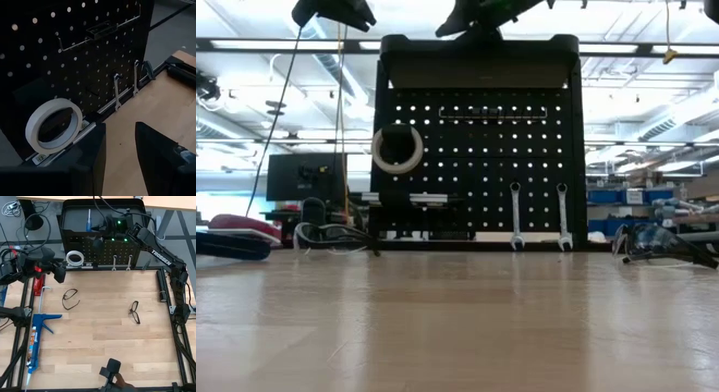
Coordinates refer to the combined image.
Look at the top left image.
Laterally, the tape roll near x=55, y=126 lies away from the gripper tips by 9.3 cm to the left.
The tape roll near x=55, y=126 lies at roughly 30.0 cm from the camera.
